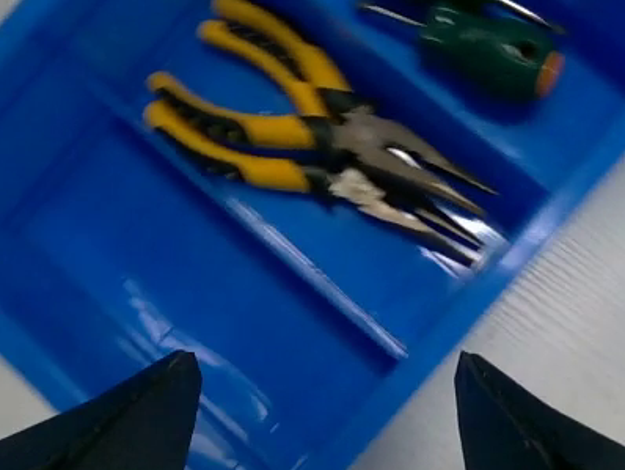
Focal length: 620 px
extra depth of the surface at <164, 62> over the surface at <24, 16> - 2.6 inches
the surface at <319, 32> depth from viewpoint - 10.5 inches
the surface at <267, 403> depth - 11.0 inches
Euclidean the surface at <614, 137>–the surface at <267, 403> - 7.1 inches
